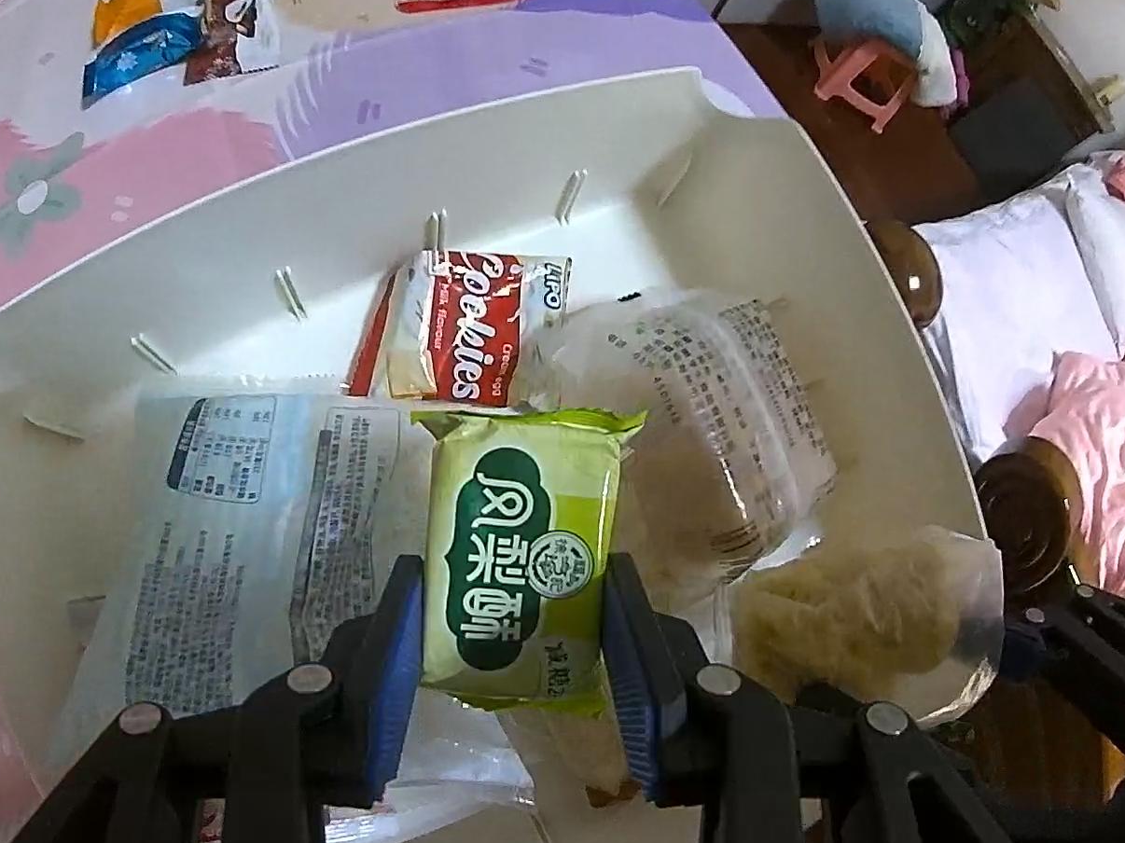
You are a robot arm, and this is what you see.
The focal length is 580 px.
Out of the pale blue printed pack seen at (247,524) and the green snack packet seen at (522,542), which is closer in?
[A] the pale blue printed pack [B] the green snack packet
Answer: B
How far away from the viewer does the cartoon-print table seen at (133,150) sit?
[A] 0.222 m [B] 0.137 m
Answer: A
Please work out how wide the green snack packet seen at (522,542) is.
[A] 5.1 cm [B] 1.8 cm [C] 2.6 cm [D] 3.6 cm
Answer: D
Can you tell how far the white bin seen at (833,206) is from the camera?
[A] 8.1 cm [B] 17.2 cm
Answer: B
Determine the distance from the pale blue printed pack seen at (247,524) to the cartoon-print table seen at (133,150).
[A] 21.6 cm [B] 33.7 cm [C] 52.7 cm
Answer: A
